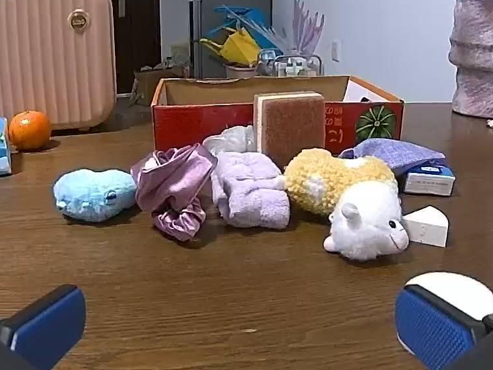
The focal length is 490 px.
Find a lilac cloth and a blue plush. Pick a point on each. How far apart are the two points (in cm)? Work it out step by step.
Lilac cloth: at (250, 196), depth ≈ 42.4 cm
Blue plush: at (87, 196), depth ≈ 43.1 cm
Difference across the image ≈ 14.9 cm
Depth difference = 43.1 - 42.4 = 0.7 cm
Straight-line distance = √(difference across the image² + depth difference²) = √(14.9² + 0.7²) = 14.9 cm
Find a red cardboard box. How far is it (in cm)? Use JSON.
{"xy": [188, 111], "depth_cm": 59.3}
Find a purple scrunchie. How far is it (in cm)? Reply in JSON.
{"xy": [170, 178], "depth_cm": 40.0}
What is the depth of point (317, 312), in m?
0.315
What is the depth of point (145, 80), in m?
4.443
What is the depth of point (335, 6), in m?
2.162
